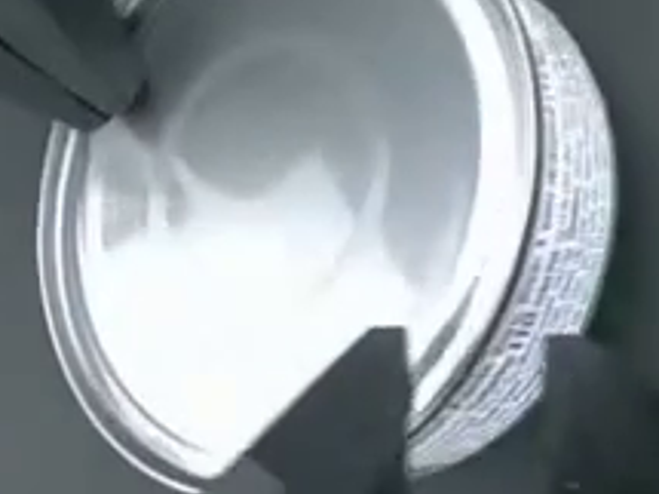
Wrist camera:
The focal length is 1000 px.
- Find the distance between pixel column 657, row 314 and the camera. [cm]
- 14 centimeters, roughly.
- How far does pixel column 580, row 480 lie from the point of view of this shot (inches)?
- I'd estimate 4 inches.
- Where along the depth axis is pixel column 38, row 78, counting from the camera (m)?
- Roughly 0.16 meters.
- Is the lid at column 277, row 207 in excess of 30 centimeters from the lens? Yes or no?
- No.
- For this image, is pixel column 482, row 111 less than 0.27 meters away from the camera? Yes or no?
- Yes.
